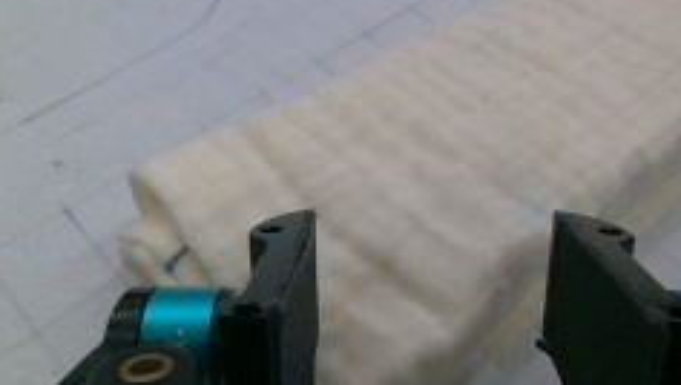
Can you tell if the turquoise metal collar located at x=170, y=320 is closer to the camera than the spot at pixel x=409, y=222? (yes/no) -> yes
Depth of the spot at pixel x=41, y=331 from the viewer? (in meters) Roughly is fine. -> 0.13
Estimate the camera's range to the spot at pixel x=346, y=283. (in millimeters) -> 102
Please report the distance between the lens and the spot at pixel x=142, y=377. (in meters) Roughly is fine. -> 0.07
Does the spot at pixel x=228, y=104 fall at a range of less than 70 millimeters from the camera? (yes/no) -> no
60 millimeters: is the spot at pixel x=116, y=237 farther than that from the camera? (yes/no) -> yes
